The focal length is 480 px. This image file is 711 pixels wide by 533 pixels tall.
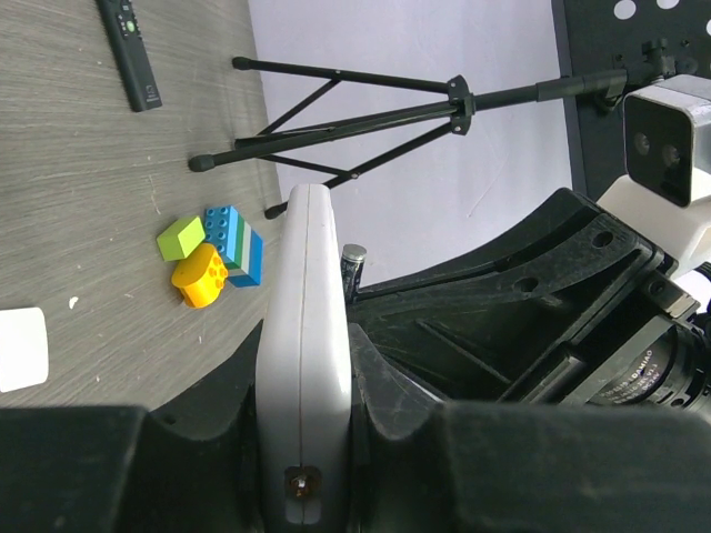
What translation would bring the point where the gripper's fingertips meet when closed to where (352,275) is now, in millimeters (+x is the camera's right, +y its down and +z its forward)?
(15, -15, 50)

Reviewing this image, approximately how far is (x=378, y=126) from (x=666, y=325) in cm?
42.4

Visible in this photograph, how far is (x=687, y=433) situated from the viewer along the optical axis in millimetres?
36

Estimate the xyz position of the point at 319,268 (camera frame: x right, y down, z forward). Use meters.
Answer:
(-0.008, 0.000, 0.109)

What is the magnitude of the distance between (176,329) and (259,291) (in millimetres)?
226

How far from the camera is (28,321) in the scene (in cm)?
28.8

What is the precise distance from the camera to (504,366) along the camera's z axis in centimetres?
20.9

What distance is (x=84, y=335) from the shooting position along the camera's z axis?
34.1 cm

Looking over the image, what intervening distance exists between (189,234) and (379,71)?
47.7 centimetres

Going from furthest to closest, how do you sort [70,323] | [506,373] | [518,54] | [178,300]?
1. [518,54]
2. [178,300]
3. [70,323]
4. [506,373]

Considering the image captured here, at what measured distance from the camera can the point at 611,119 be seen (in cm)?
59.1

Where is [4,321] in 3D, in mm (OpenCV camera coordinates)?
(-213, 34, 273)

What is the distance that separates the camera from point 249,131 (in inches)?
27.72

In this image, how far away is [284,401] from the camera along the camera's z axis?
76 mm

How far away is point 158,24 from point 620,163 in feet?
1.786

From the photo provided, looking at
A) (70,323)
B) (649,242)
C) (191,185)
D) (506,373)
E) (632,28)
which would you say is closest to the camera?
(649,242)

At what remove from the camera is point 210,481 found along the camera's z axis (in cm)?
5.9

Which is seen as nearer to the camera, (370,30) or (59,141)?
(59,141)

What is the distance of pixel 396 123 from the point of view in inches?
22.30

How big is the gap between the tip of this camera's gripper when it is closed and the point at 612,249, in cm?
11.9

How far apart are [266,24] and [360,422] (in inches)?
32.60

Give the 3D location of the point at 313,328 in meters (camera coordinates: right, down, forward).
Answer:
(-0.008, 0.011, 0.086)

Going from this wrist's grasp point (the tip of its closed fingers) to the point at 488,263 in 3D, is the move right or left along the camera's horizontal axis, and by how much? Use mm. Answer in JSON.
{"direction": "right", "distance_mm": 73}

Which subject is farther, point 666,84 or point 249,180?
point 249,180

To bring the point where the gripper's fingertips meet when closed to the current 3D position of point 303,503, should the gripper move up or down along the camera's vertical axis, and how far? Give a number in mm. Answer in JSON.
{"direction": "down", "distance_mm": 21}

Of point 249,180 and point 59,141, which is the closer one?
point 59,141

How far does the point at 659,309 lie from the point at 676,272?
0.75 inches
